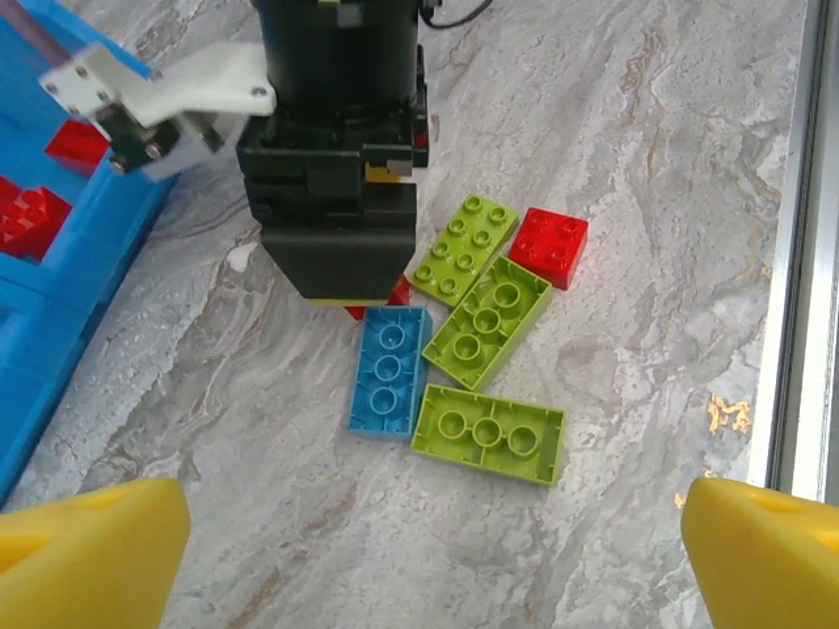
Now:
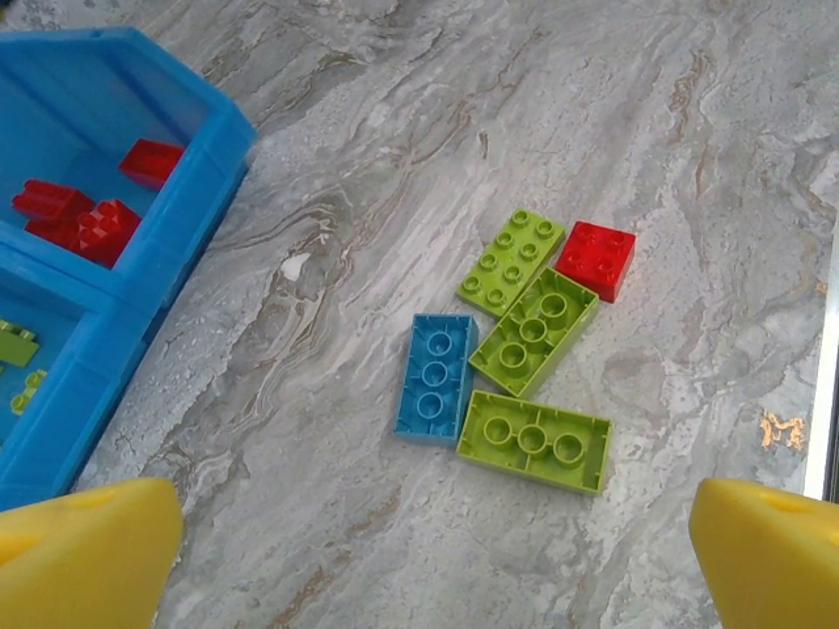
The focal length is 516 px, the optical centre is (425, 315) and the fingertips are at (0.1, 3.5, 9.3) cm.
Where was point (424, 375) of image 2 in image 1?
[377, 369]
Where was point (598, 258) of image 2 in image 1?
[551, 246]
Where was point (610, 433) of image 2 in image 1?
[564, 423]
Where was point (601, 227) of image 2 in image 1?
[554, 213]
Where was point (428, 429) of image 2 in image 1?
[382, 425]
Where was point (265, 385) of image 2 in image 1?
[214, 383]
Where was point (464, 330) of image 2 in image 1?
[417, 322]
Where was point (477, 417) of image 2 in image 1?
[432, 411]
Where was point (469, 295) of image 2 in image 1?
[422, 284]
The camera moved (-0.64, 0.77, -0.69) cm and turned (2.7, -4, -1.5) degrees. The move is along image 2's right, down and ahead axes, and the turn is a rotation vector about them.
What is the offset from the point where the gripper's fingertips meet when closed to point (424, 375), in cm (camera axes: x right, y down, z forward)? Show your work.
Same point in image 1: (377, 369)
Lens distortion: small
With the camera's turn undone = (377, 369) rotated by (-2.7, 4, 1.5) degrees = (411, 393)
Shift in y = 393 - 375 = 18 px
Pixels from centre = 393 - 315 = 78 px
Depth = (focal length * move down - pixels from centre * move ahead) / shift = (516 * 0.77 - 78 * (-0.69)) / 18 = (397.32 - (-53.82)) / 18 = 451.14 / 18 = 25.1 cm
Right of the camera = (x - centre x) * depth / focal length = (424 - 425) * 25.1 / 516 = 0.0 cm
Down from the camera = (y - centre y) * depth / focal length = (375 - 315) * 25.1 / 516 = 2.9 cm
Offset = (right, down, depth) - fingertips = (0.0, 2.9, 25.1) - (0.1, 3.5, 9.3) = (-0.1, -0.6, 15.8) cm
If I closed now, would that point be between the fingertips? no
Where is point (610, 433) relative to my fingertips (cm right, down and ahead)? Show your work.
Same point in image 1: (564, 423)
Lens distortion: small
With the camera's turn undone = (564, 423) rotated by (-2.7, 4, 1.5) degrees = (602, 456)
Shift in y = 456 - 433 = 23 px
Pixels from centre = 456 - 315 = 141 px
Depth = (focal length * move down - pixels from centre * move ahead) / shift = (516 * 0.77 - 141 * (-0.69)) / 23 = (397.32 - (-97.29)) / 23 = 494.61 / 23 = 21.5 cm
Right of the camera = (x - centre x) * depth / focal length = (610 - 425) * 21.5 / 516 = 7.7 cm
Down from the camera = (y - centre y) * depth / focal length = (433 - 315) * 21.5 / 516 = 4.9 cm
Offset = (right, down, depth) - fingertips = (7.7, 4.9, 21.5) - (0.1, 3.5, 9.3) = (7.6, 1.4, 12.2) cm
If I closed now, would that point be between the fingertips? no
